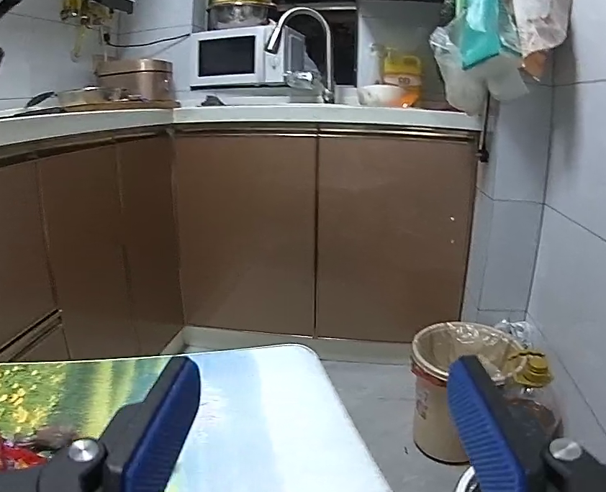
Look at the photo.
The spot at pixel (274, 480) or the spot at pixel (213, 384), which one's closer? Between the spot at pixel (213, 384) and the spot at pixel (274, 480), the one closer to the camera is the spot at pixel (274, 480).
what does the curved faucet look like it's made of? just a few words shiny metal, maybe stainless steel
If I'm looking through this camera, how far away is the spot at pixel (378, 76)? The range from the camera to the spot at pixel (378, 76) is 1627 mm.
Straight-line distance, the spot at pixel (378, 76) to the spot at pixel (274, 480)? The spot at pixel (378, 76) and the spot at pixel (274, 480) are 1560 mm apart.
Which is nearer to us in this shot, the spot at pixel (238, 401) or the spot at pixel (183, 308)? Of the spot at pixel (183, 308) and the spot at pixel (238, 401), the one nearer the lens is the spot at pixel (238, 401).
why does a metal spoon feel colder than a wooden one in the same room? metal conducts heat away from your hand faster than wood does.
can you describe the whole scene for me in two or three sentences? this is a kitchen with brown cabinets under a pale countertop and light tiled walls. a microwave, a tap and some pots sit along the counter, with plastic bags hanging on the right. in the foreground there's a surface with a colorful printed design between two blue-padded gripper fingers, and a lined bin stands on the floor.
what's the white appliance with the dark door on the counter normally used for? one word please heating
